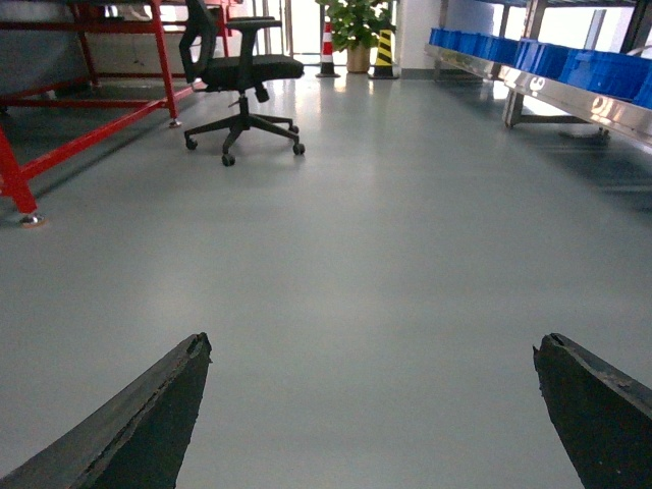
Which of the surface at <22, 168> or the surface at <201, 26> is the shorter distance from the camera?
the surface at <22, 168>
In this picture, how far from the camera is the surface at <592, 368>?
0.08 m
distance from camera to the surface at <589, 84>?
1.64 m
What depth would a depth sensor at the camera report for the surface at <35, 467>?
0.06 m
